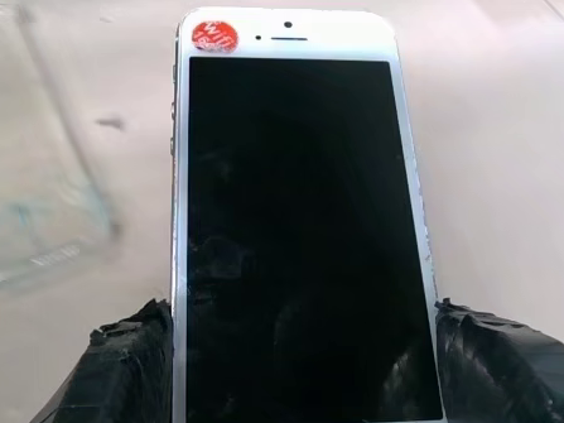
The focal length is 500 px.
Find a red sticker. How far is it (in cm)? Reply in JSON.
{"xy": [217, 34], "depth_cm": 12.4}
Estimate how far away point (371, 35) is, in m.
0.129
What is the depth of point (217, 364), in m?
0.098
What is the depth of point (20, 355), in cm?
12.6
